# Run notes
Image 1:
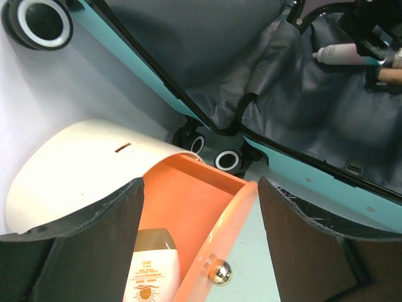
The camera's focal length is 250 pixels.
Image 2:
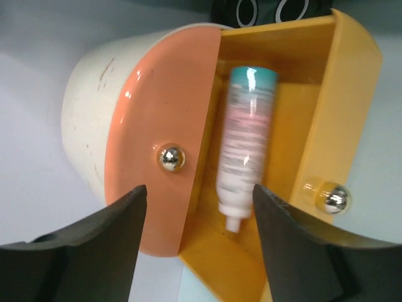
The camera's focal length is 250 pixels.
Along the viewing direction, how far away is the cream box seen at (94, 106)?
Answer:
20.7 cm
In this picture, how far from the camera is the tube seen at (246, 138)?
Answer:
22.4 cm
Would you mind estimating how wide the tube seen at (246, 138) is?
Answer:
4.4 cm
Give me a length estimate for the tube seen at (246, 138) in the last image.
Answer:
16.3 cm
